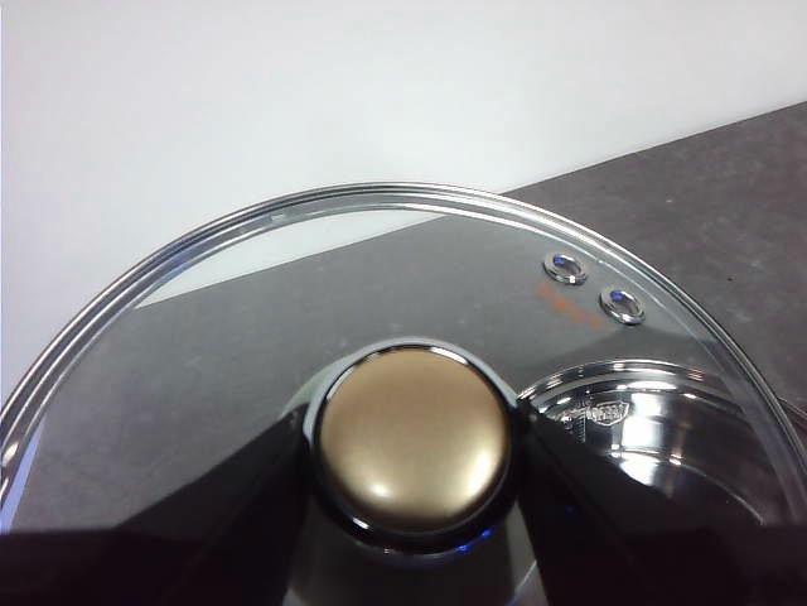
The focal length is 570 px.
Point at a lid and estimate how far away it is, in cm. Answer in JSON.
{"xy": [407, 316], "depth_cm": 63.5}
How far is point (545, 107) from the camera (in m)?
0.814
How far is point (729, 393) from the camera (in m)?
0.188
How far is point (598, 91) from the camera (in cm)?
82.2
